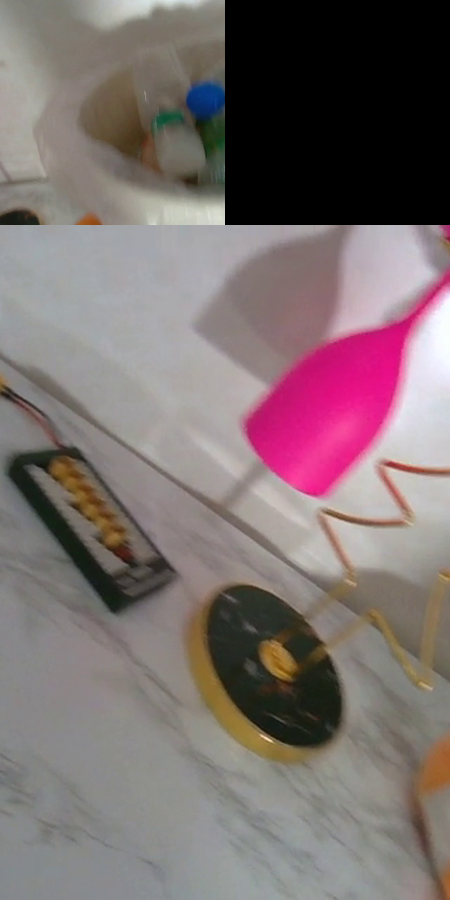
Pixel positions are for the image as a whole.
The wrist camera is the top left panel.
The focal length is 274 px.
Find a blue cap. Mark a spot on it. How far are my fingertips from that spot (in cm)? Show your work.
Where the fingertips would meet: at (113, 213), depth ~ 9.3 cm
Blue cap: at (205, 98), depth ~ 23.1 cm
Ahead = object depth - fingertip depth = 23.1 - 9.3 = 13.8 cm
Right of the fingertips ~ 7.9 cm
Down from the fingertips ~ -4.4 cm
Total distance = sqrt(ahead**2 + right**2 + down**2) = sqrt(13.8**2 + 7.9**2 + (-4.4)**2) = 16.5 cm
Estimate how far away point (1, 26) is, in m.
0.457
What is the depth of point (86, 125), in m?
0.286
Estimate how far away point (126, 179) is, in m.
0.184
